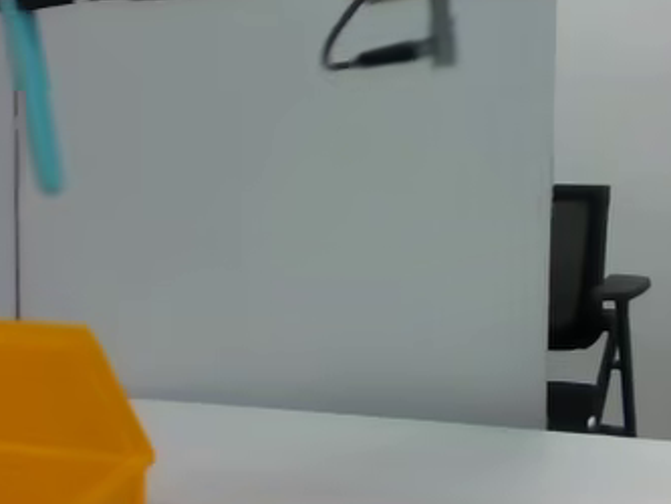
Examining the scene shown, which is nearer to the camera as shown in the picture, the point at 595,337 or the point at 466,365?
the point at 466,365

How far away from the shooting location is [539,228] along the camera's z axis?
87.7 centimetres

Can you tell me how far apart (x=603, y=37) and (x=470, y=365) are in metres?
1.733

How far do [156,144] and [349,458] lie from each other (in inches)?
11.28

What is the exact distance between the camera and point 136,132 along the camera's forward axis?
3.002 feet

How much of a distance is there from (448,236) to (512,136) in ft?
0.279

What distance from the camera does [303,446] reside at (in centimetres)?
80.6

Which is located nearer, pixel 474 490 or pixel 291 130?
pixel 474 490

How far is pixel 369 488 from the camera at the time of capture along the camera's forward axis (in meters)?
0.729

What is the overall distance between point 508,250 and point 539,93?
4.46 inches

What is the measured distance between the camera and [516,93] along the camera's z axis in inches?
34.16

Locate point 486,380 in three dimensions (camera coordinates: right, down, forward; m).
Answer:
(0.108, 0.092, 0.897)

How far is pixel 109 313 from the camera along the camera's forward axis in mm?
938

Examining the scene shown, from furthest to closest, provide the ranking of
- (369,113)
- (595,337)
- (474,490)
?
(595,337) → (369,113) → (474,490)

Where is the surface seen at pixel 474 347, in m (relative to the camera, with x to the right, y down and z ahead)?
(0.100, 0.069, 0.895)

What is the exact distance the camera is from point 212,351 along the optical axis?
927 mm

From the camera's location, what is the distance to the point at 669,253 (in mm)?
2525

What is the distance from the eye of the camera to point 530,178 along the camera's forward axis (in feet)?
2.866

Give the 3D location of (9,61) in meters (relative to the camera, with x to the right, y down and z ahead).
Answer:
(-0.247, -0.144, 0.915)

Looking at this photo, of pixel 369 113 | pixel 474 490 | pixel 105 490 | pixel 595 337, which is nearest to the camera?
pixel 105 490

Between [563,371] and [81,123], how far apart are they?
61.06 inches

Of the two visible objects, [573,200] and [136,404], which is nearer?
[136,404]

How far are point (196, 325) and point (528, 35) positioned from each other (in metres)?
0.324
